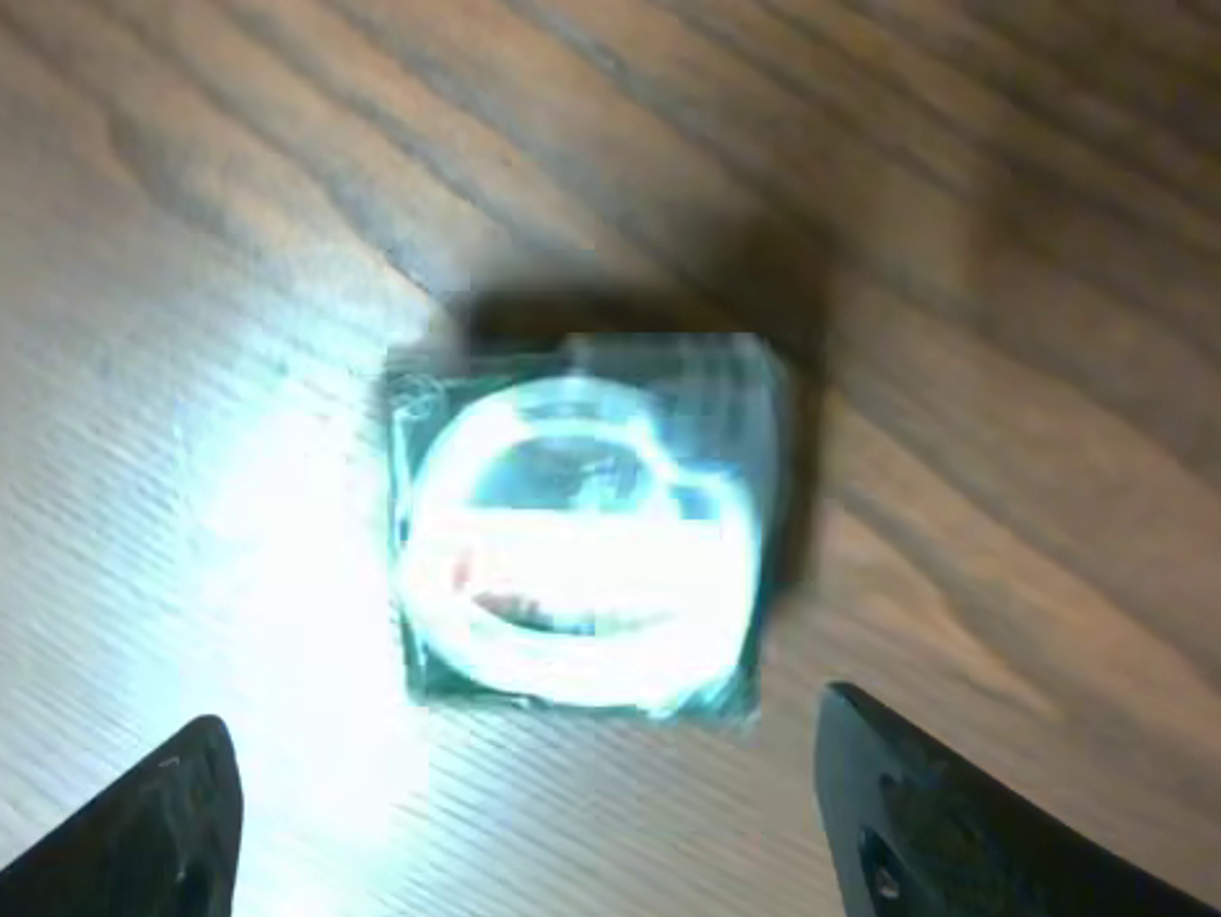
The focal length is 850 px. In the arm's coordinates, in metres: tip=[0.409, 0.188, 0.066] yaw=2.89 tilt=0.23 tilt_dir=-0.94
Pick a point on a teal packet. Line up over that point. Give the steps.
Teal packet: at (591, 458)
Going straight down, the gripper lands at: (556, 591)
Offset right in the image ≈ 0.005 m
Offset up in the image ≈ 0.023 m
Image right, in the arm's axes = (cos(yaw), sin(yaw)) = (cos(2.89), sin(2.89)) = (-0.969, 0.249)
Image up, in the arm's axes = (-sin(yaw), cos(yaw)) = (-0.249, -0.969)
Move = offset right × image right + offset up × image up = 0.005 × (-0.969, 0.249) + 0.023 × (-0.249, -0.969) = (-0.011, -0.021) m
New position = tip + move = (0.409, 0.188) + (-0.011, -0.021) = (0.398, 0.167) m
Distance to move = √((-0.011)² + (-0.021)²) = 0.024 m
Lined up before moving (within 0.02 m)? 0.024 ≥ 0.02, so no
